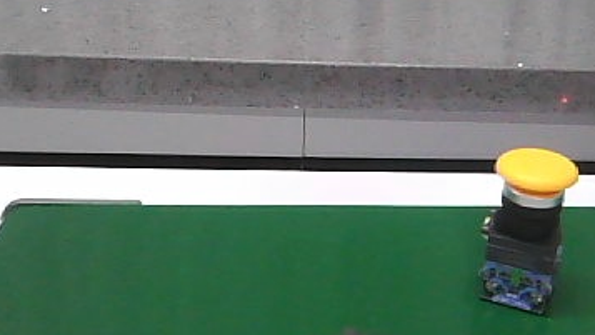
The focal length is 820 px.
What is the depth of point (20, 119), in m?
0.651
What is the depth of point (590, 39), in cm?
70.5
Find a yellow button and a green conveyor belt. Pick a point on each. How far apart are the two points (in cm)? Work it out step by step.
Yellow button: pixel (534, 170), depth ≈ 38.9 cm
Green conveyor belt: pixel (79, 287), depth ≈ 41.1 cm
Offset in the image plane ≈ 23.0 cm
Depth offset = 41.1 − 38.9 = 2.2 cm
Straight-line distance = √(offset in the image plane² + depth offset²) = √(23.0² + 2.2²) = 23.1 cm
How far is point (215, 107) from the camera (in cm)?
64.9
